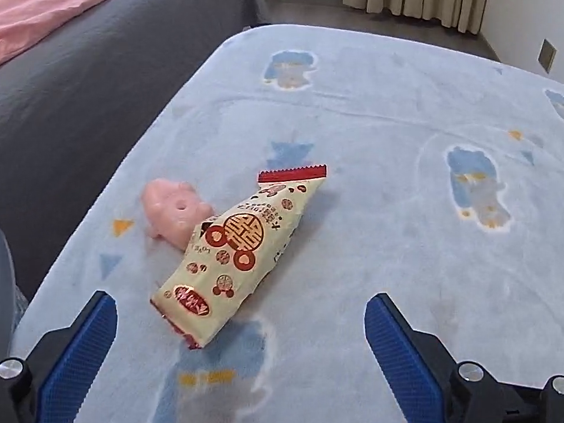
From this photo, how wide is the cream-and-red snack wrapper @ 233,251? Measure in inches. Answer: 1.6 in.
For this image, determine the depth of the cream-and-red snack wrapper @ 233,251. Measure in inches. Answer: 7.1 in.
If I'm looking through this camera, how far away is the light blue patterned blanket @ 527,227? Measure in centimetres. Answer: 19.8 cm.
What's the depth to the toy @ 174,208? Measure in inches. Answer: 7.9 in.
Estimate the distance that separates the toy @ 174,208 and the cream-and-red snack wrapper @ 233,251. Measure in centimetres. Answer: 4.5 cm.
